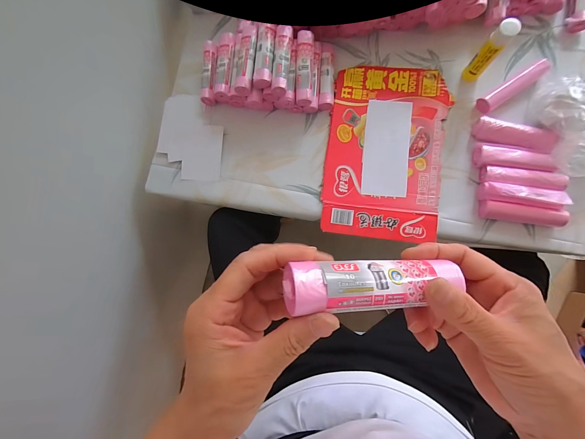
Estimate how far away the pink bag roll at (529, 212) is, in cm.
42.8
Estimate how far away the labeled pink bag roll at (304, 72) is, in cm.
45.2
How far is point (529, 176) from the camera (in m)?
0.414
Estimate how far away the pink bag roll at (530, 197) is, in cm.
41.7
